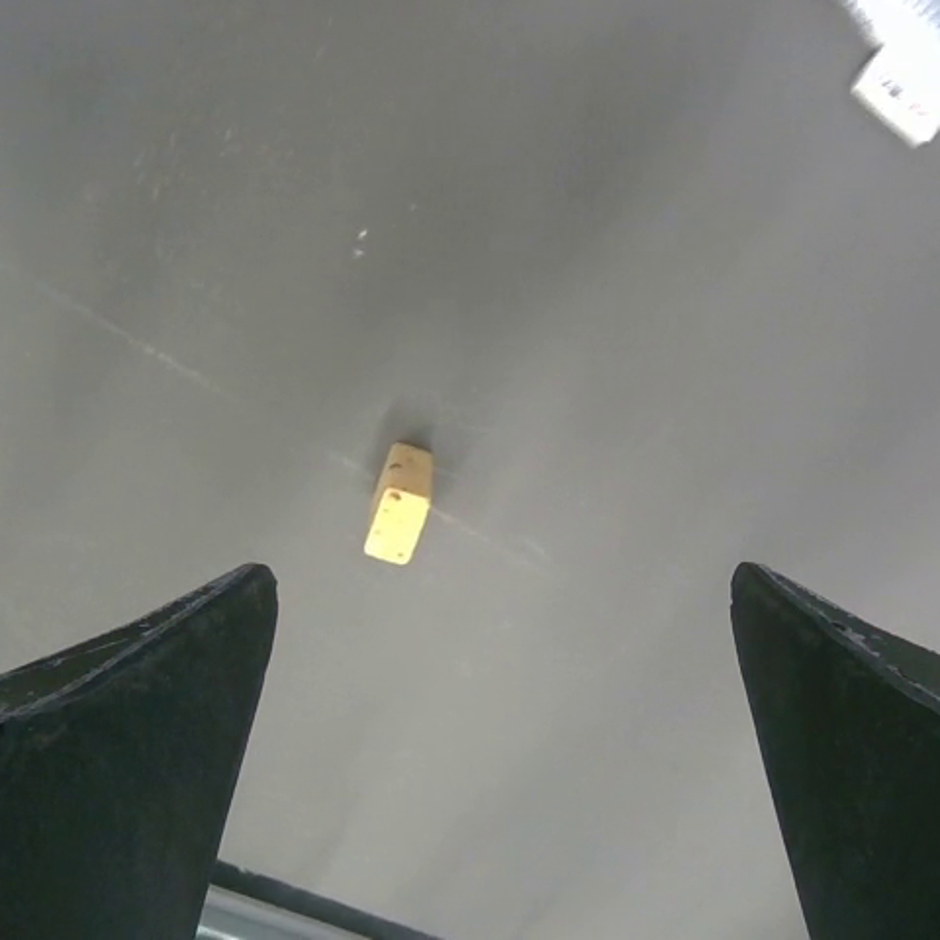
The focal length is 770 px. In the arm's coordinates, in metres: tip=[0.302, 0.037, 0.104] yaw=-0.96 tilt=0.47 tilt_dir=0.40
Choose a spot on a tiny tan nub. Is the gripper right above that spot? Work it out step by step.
Tiny tan nub: at (406, 488)
Going straight down, the gripper lands at: (472, 421)
Error right in the image ~ -0.019 m
Error up in the image ~ -0.008 m
Image right, in the arm's axes = (cos(yaw), sin(yaw)) = (cos(-0.96), sin(-0.96)) = (0.574, -0.819)
Image up, in the arm's axes = (-sin(yaw), cos(yaw)) = (0.819, 0.574)
Move = error right * image right + error up * image up = -0.019 * (0.574, -0.819) + (-0.008) * (0.819, 0.574) = (-0.017, 0.011) m
New position = tip + move = (0.302, 0.037) + (-0.017, 0.011) = (0.285, 0.048) m
Length of the move = sqrt((-0.017)**2 + 0.011**2) = 0.02025 m
Lined up (within 0.02 m)? 0.02025 >= 0.02, so no
